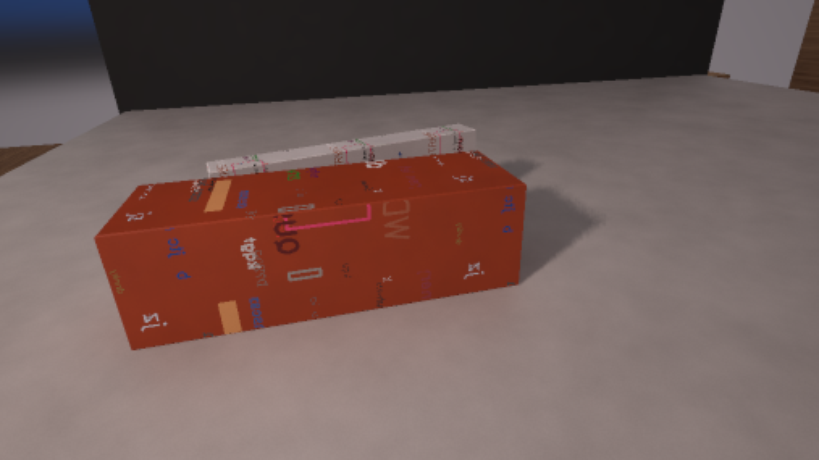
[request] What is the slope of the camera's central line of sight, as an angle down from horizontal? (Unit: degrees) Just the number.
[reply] 26
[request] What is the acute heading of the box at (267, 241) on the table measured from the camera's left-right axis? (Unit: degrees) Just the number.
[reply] 14
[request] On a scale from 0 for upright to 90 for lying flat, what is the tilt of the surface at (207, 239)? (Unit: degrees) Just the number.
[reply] 0
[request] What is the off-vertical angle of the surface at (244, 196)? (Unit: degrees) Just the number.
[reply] 90
